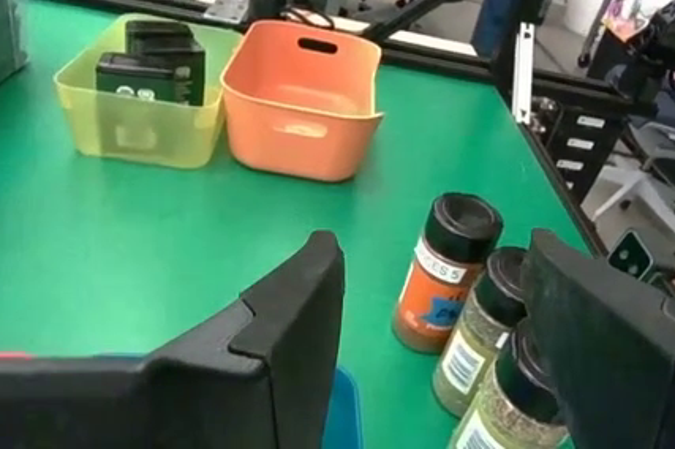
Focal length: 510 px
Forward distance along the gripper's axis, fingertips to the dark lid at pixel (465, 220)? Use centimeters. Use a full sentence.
To be level with the dark lid at pixel (465, 220), the gripper must still advance 17.9 centimeters.

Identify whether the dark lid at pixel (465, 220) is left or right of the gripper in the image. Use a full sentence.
To grasp the dark lid at pixel (465, 220), the jaws have to slide right.

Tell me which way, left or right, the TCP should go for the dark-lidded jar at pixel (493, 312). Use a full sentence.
To grasp the dark-lidded jar at pixel (493, 312), the jaws have to slide right.

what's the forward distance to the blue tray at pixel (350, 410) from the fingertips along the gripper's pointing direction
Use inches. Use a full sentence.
The gripper's remaining advance to be level with the blue tray at pixel (350, 410) is 3.3 inches.

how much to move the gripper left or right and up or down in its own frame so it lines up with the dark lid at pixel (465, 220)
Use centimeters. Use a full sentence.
The sideways and vertical offset from the gripper's axis to the dark lid at pixel (465, 220) is 3.7 centimeters right and 7.6 centimeters down.

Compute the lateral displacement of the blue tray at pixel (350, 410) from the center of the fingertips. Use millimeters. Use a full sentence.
Taken left-right from the claw, the blue tray at pixel (350, 410) is located 26 millimeters left.

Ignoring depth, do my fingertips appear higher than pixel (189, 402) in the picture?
Yes.

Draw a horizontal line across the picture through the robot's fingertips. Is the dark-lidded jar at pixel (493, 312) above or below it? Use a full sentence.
The dark-lidded jar at pixel (493, 312) appears below the robot's fingertips in the picture.

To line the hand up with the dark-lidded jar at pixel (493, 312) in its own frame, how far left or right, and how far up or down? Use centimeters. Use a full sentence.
Aligning the claw with the dark-lidded jar at pixel (493, 312) in the end effector's frame takes 4.7 centimeters right and 10.6 centimeters down.

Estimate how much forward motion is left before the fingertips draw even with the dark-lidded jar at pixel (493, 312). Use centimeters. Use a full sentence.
In the pointing direction, the distance still to close between the jaws and the dark-lidded jar at pixel (493, 312) is 13.0 centimeters.

